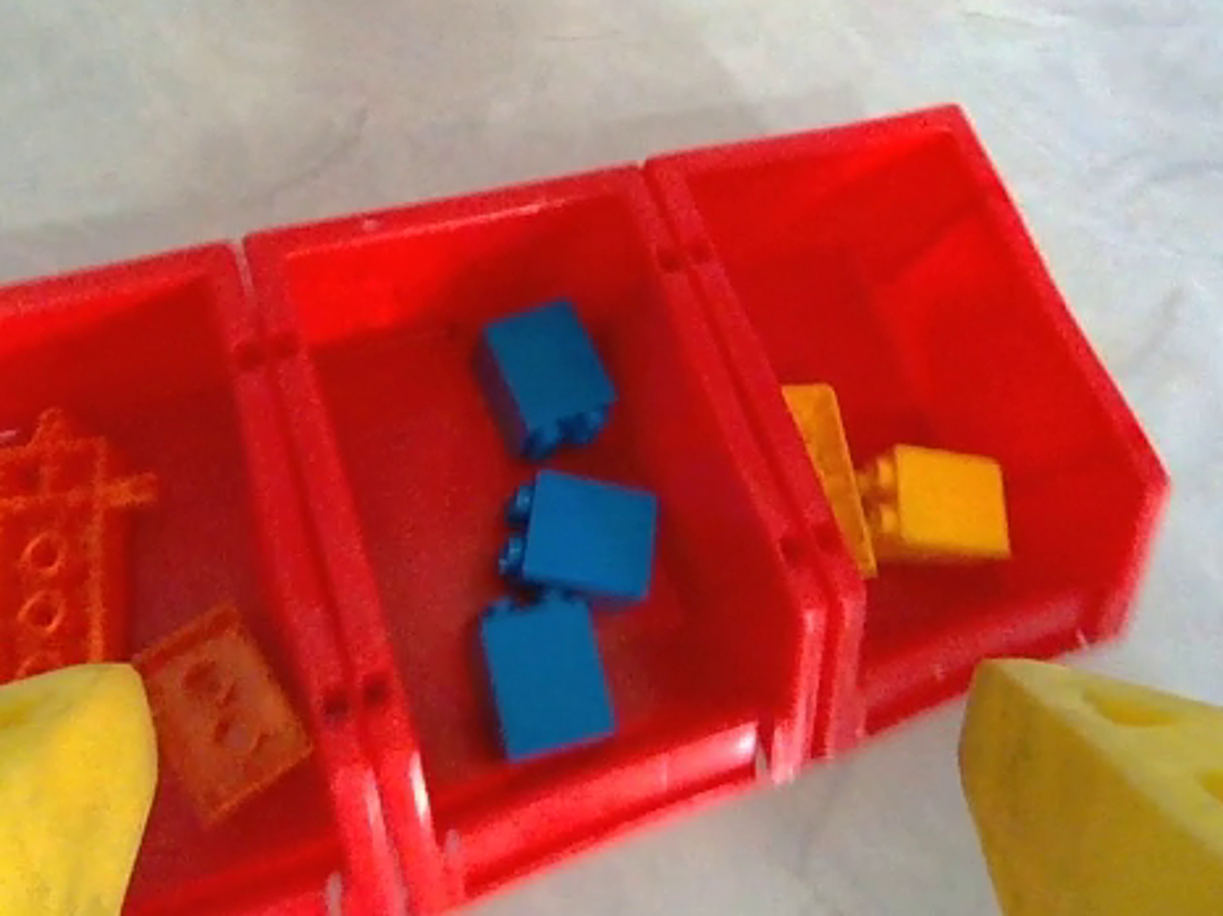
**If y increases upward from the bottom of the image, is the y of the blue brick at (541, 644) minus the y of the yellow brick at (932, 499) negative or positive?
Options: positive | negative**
negative

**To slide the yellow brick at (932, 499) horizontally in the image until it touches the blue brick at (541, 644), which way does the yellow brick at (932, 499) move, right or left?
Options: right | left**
left

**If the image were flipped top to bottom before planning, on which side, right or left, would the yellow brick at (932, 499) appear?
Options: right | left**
right

